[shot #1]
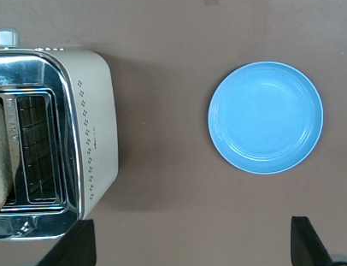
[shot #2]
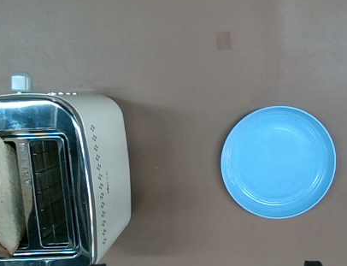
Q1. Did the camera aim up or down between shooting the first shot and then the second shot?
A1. Up

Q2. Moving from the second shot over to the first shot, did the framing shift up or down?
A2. Down

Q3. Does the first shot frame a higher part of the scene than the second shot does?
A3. No

